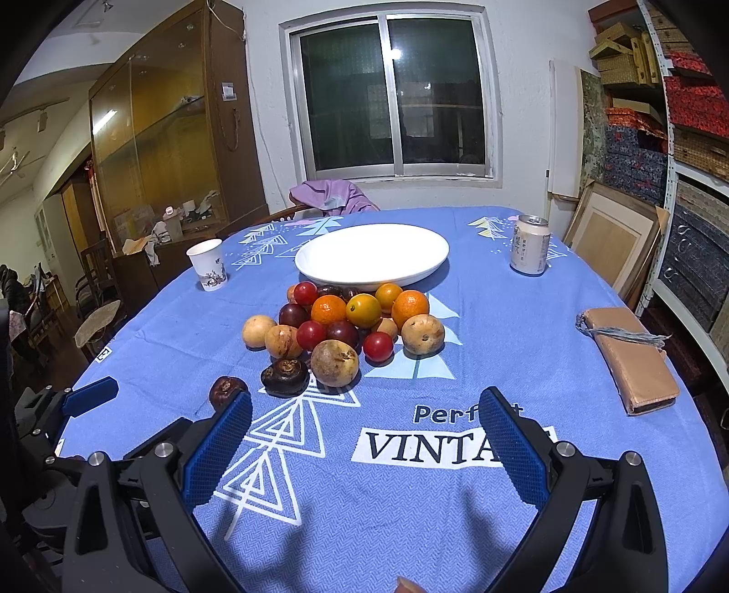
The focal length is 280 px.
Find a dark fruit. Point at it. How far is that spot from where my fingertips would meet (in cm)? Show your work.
Where the fingertips would meet: pixel (368, 388), depth ≈ 12.9 cm
Dark fruit: pixel (292, 314), depth ≈ 32.8 cm
Ahead = object depth − fingertip depth = 32.8 − 12.9 = 19.9 cm
Right of the fingertips ≈ -9.0 cm
Down from the fingertips ≈ -3.3 cm
Distance = √(ahead² + right² + down²) = √(19.9² + (-9.0)² + (-3.3)²) = 22.1 cm
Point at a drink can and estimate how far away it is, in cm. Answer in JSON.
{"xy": [530, 243], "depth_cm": 38.1}
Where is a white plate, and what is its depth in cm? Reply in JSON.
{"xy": [368, 256], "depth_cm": 50.6}
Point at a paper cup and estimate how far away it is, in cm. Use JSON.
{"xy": [206, 256], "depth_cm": 43.9}
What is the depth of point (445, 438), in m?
0.20
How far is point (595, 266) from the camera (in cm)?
101.3
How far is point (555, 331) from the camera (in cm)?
29.0
